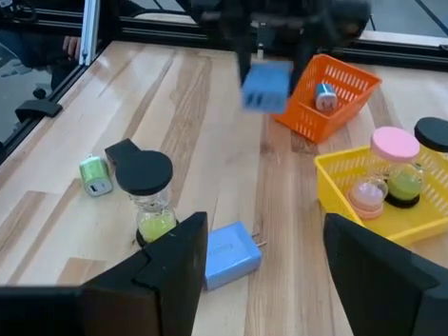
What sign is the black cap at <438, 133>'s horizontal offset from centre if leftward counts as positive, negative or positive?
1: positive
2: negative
2: negative
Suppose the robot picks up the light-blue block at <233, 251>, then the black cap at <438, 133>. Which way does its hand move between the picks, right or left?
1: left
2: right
2: right
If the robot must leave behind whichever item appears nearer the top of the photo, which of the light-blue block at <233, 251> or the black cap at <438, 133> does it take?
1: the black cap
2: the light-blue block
2: the light-blue block
